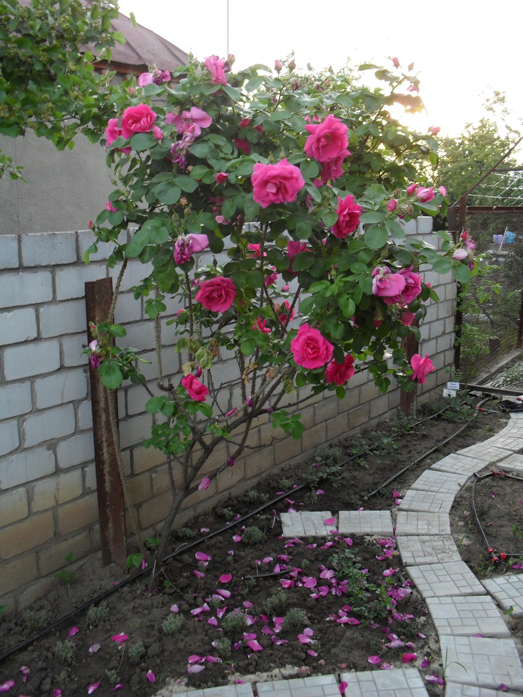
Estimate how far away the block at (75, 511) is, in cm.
308.8
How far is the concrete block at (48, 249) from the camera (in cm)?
285.0
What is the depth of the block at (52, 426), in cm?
290.6
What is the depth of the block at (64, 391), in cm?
293.6
